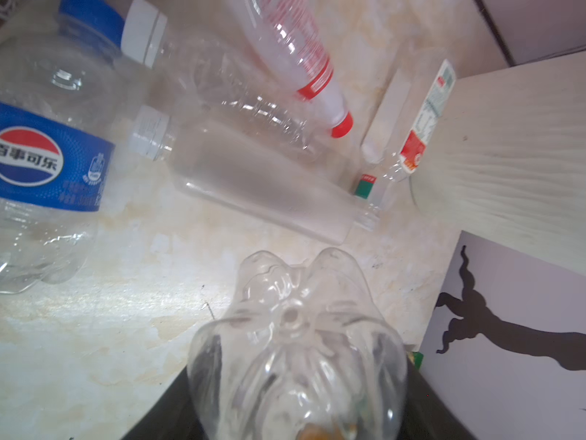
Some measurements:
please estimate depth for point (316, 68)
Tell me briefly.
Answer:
I'd estimate 0.200 m.
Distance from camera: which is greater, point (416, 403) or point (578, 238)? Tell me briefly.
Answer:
It would be point (578, 238).
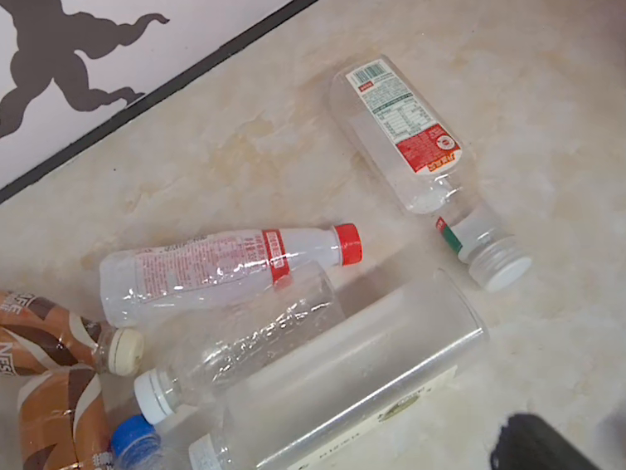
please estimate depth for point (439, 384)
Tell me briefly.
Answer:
I'd estimate 0.407 m.
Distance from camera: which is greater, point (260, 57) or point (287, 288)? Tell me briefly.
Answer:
It would be point (260, 57).
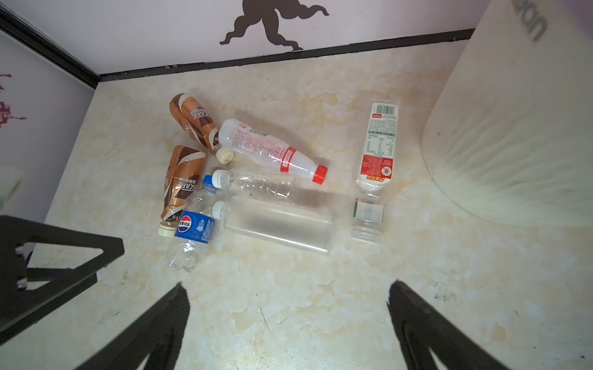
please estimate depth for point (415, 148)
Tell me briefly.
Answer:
I'd estimate 0.347 m.
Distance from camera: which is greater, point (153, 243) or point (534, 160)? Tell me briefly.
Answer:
It would be point (153, 243).
